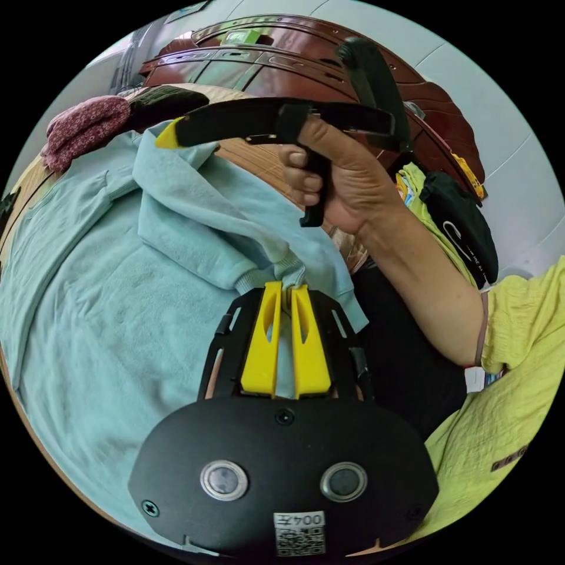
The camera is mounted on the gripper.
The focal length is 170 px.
What's nearer the camera in this picture, the spot at (243,170) or the spot at (186,282)?
The spot at (186,282).
What's the z-distance of the spot at (318,352) from the camera? In centimeters, please.
7.5 centimetres.
Which object, the spot at (296,218) or the spot at (189,267), has more distance to the camera?
The spot at (296,218).
Say how far the spot at (296,218) is from the spot at (189,267). In centimeters, please.
17.9 centimetres.
